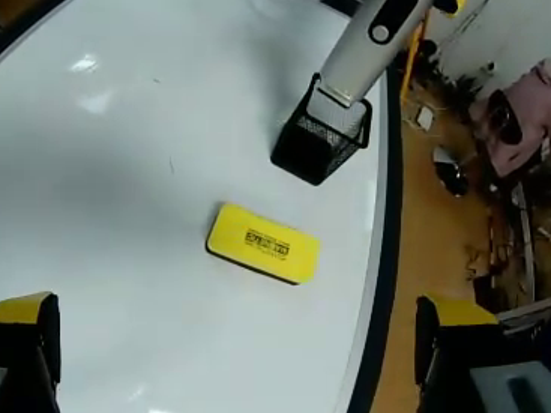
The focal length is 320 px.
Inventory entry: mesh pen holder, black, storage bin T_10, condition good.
1. What's the span of the eraser located at x=263, y=245 along its longest direction, in cm? Number only.
11.4
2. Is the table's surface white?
Yes, the table has a white surface.
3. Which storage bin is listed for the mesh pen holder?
Storage bin T_10
4. Edge to edge, how wide is the eraser located at x=263, y=245, in cm? Number only.
5.3
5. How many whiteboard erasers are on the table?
There is one whiteboard eraser on the table.
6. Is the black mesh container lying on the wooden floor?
No, it is on the white table.
